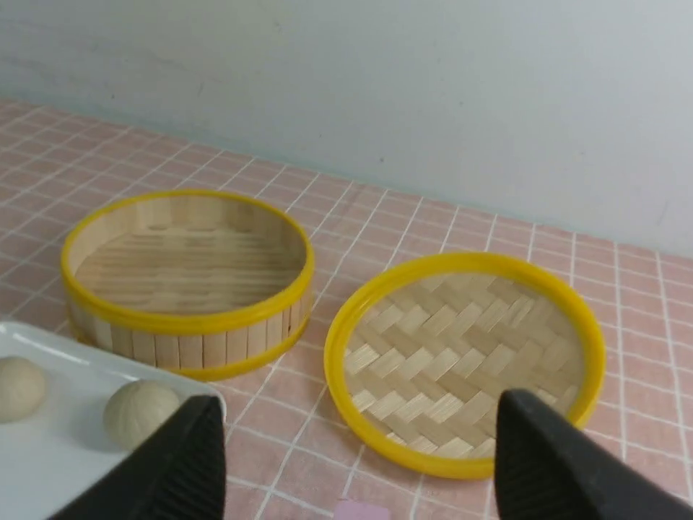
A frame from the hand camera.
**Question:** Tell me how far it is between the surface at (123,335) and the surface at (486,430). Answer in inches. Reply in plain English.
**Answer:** approx 11.6 inches

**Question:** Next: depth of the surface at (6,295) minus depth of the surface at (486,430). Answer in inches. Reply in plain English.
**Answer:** The surface at (6,295) sits 4.3 inches further back.

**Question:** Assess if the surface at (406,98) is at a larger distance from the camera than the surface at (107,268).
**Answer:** Yes.

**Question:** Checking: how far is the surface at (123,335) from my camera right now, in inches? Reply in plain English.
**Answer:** About 20.5 inches.

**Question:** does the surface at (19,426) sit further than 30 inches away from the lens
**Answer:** No.

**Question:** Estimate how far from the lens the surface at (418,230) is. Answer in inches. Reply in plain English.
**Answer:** Approximately 31.1 inches.

